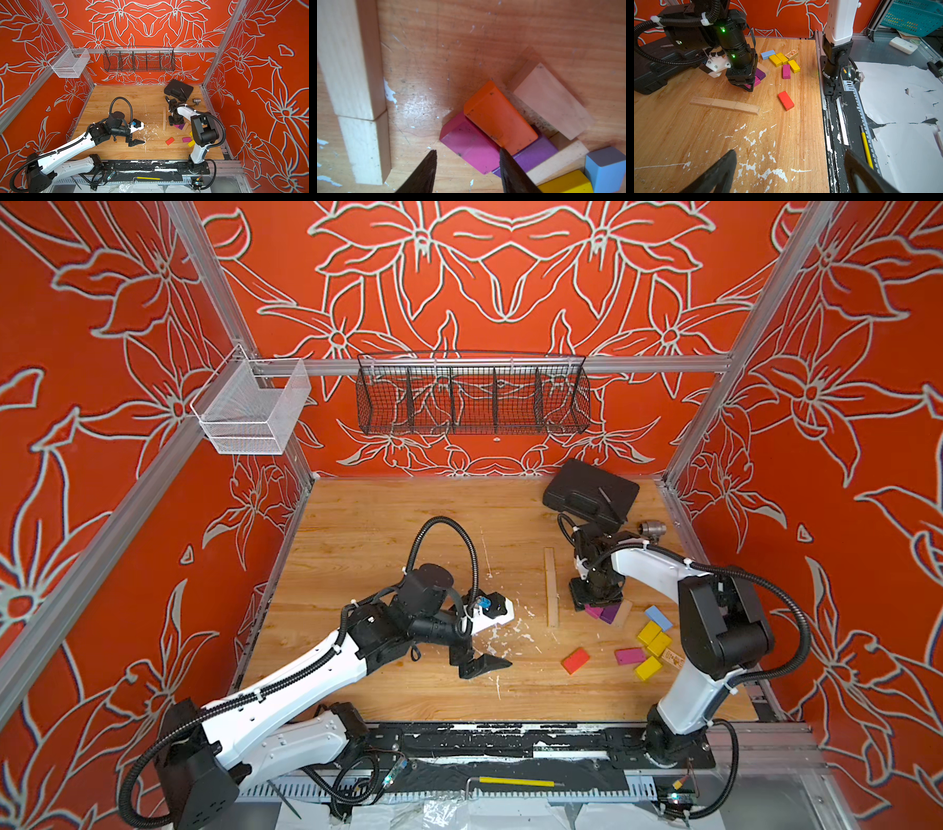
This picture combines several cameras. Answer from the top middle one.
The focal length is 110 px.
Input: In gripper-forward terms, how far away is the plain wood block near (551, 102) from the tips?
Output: 0.6 centimeters
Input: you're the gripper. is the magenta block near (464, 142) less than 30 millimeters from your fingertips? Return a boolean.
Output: true
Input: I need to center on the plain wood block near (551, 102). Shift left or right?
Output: right
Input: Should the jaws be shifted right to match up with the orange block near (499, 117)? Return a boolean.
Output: true
